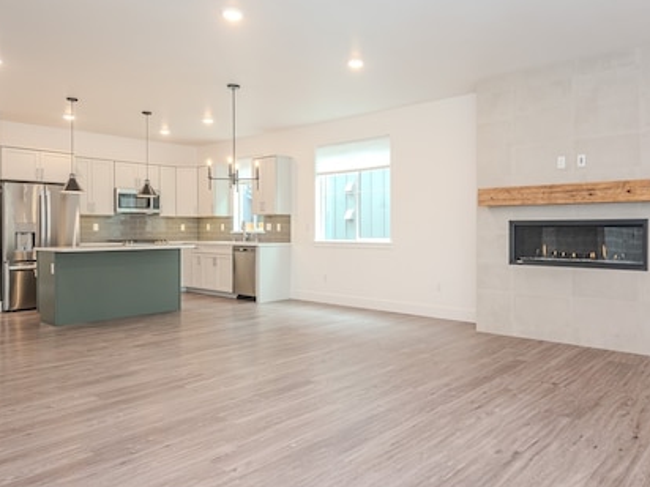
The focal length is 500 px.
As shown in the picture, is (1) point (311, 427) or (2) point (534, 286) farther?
(2) point (534, 286)

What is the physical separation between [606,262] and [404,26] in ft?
9.17

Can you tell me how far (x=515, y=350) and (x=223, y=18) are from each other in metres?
3.78

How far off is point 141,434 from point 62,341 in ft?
9.91

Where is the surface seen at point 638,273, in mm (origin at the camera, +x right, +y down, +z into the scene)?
(2831, 273, 4238)

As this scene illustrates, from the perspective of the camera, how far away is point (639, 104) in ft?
13.7

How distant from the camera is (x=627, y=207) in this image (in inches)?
169

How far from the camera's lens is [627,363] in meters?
3.98

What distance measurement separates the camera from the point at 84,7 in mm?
3890

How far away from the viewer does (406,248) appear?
6677 mm

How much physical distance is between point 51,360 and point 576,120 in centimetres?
523

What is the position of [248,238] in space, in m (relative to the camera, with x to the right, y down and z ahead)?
(-1.32, -0.09, 9.28)

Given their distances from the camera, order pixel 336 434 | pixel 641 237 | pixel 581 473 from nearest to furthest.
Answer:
1. pixel 581 473
2. pixel 336 434
3. pixel 641 237

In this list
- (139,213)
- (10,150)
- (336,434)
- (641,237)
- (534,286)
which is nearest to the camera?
(336,434)

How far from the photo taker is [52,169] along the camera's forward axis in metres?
8.44

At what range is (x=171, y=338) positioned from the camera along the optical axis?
18.1ft

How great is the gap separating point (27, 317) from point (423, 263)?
5.16m

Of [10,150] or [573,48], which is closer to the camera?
[573,48]

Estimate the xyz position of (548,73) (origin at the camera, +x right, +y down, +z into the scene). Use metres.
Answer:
(2.24, -1.71, 4.76)

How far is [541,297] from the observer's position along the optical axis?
489cm

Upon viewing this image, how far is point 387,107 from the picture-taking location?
6.72m

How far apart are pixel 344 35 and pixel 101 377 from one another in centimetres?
333

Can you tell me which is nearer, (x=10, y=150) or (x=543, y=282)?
(x=543, y=282)
